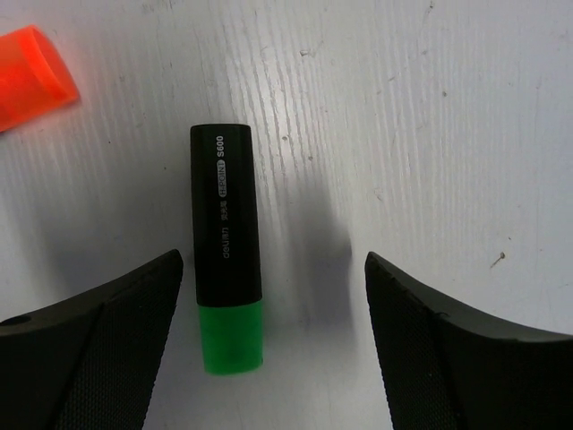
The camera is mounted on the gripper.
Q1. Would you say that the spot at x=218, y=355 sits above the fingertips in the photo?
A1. No.

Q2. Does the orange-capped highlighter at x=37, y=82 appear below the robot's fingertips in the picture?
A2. No.

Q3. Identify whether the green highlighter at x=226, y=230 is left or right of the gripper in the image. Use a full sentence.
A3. The side of the gripper that the green highlighter at x=226, y=230 is on is the left.

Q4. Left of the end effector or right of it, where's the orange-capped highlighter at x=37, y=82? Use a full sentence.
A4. The orange-capped highlighter at x=37, y=82 is positioned to the gripper's left.

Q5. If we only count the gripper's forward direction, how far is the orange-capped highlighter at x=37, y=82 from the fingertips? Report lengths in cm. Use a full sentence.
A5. The axial distance from the jaws to the orange-capped highlighter at x=37, y=82 is 2.8 cm.

